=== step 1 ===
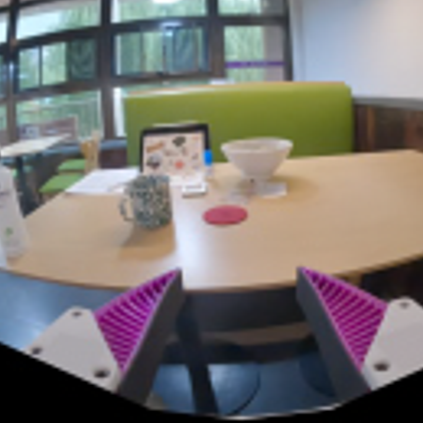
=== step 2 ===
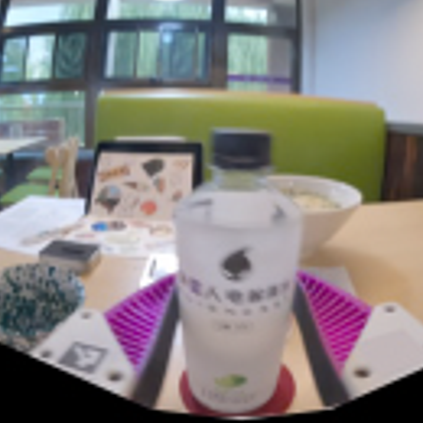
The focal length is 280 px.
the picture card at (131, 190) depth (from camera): 23.0 inches
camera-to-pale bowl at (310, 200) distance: 17.3 inches
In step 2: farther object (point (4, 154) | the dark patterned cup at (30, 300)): point (4, 154)
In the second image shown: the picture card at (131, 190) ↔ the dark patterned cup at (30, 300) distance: 16.8 inches
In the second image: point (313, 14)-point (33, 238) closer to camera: point (33, 238)
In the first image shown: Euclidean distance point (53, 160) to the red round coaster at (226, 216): 113.6 inches
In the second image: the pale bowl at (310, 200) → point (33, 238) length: 18.8 inches
